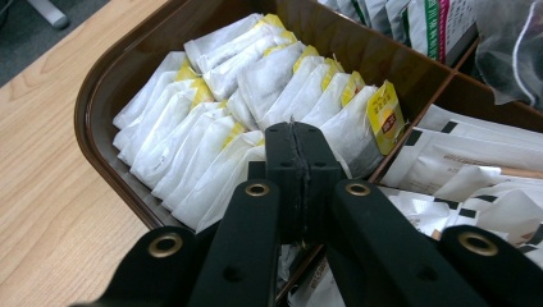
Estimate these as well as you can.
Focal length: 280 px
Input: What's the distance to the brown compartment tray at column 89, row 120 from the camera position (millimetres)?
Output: I'd say 119mm.
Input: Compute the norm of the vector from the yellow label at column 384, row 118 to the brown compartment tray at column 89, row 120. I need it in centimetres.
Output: Around 13.7cm.
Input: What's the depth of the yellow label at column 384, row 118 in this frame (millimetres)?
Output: The camera is 138mm from the yellow label at column 384, row 118.
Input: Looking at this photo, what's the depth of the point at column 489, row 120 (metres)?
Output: Roughly 0.116m from the viewpoint.
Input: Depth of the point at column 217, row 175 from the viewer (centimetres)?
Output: About 13.2cm from the camera.
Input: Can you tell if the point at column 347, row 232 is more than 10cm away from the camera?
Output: no
